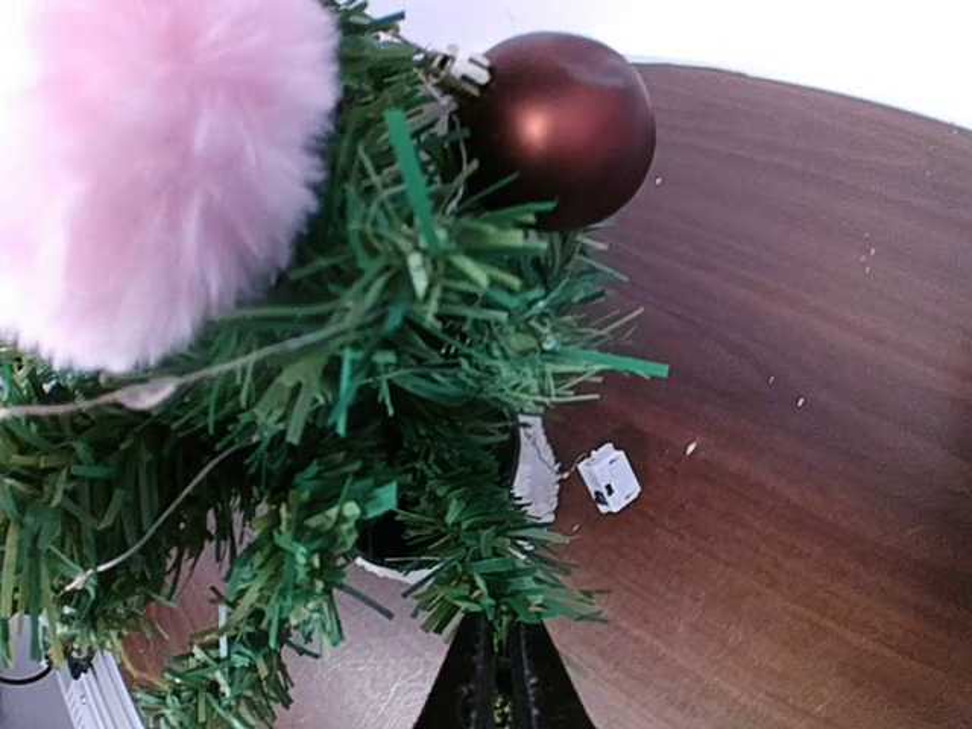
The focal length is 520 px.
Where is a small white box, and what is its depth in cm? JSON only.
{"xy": [611, 479], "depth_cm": 23.4}
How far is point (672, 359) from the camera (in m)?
0.254
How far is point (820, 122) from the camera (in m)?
0.276
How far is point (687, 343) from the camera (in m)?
0.254
